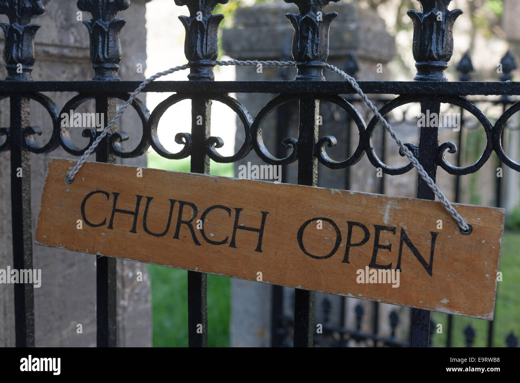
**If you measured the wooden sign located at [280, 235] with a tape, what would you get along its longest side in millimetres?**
590 mm

